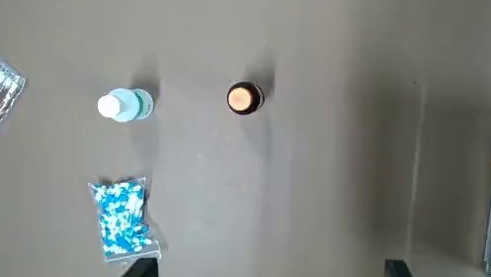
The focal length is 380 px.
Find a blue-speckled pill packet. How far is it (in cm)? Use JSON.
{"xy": [126, 236], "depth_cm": 60.6}
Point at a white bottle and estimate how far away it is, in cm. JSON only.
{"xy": [124, 105], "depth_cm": 50.6}
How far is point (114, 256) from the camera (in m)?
0.614
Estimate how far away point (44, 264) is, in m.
0.620
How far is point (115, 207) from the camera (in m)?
0.598
